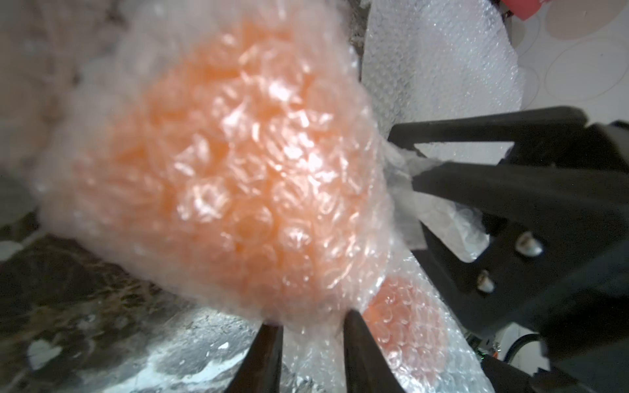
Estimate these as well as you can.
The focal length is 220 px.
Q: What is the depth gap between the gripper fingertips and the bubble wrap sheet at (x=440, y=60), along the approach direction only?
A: Still 9 in.
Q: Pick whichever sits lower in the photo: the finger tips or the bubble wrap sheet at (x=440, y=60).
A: In the photo, the finger tips appear lower than the bubble wrap sheet at (x=440, y=60).
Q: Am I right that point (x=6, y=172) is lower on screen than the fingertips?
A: No.
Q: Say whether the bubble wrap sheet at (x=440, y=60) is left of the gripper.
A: No.
